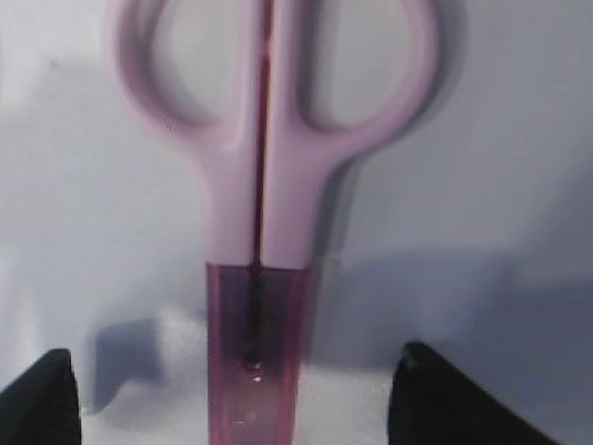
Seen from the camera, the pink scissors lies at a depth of 108 millimetres.
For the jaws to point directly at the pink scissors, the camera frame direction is up.
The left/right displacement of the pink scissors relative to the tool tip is 6 millimetres right.
